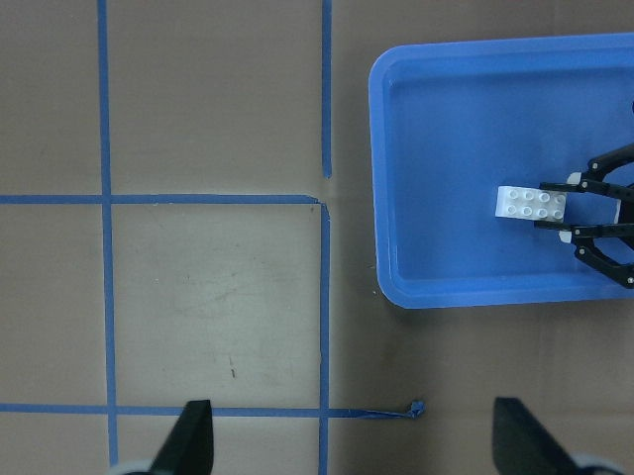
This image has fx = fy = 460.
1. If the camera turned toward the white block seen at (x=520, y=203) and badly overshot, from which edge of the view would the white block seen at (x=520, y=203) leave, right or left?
left
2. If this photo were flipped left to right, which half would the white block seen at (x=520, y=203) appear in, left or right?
left
